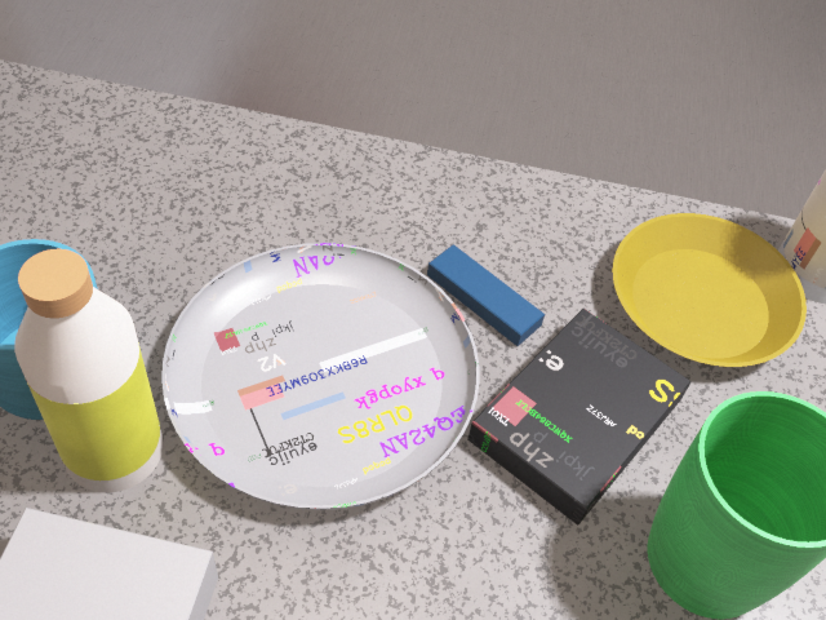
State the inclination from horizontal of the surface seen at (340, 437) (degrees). 0 degrees
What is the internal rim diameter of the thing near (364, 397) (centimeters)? 19cm
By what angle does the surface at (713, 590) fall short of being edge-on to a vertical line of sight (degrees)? 4 degrees
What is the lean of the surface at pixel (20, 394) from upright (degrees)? 0 degrees
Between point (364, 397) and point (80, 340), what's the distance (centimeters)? 19cm
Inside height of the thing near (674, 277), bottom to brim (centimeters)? 2cm
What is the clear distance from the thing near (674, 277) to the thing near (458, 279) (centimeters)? 5cm
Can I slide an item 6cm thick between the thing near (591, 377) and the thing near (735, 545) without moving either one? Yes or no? No
